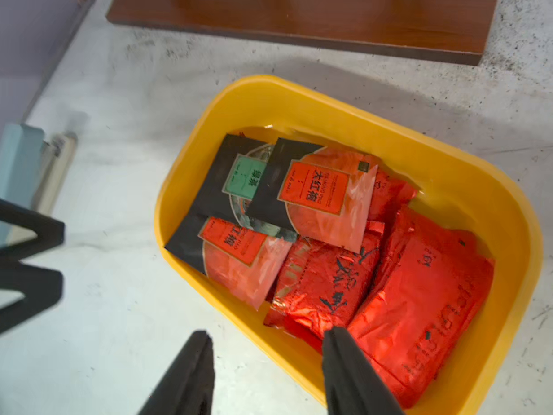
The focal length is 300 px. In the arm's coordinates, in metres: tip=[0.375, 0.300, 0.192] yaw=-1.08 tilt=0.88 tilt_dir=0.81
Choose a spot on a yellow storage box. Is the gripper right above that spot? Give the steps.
Yellow storage box: pixel (493, 189)
Spot straight below the gripper: (331, 319)
Gap right in the picture ≈ 0.103 m
Gap up in the picture ≈ 0.071 m
Picture right, in the arm's axes = (cos(yaw), sin(yaw)) = (cos(-1.08), sin(-1.08)) = (0.471, -0.882)
Picture up, in the arm's axes = (-sin(yaw), cos(yaw)) = (0.882, 0.471)
Move = gap right × picture right + gap up × picture up = 0.103 × (0.471, -0.882) + 0.071 × (0.882, 0.471) = (0.111, -0.057) m
Goal = tip + move = (0.375, 0.300) + (0.111, -0.057) = (0.486, 0.243) m
Distance to move = √(0.111² + (-0.057)²) = 0.125 m
Lined up (within 0.02 m)? 0.125 ≥ 0.02, so no
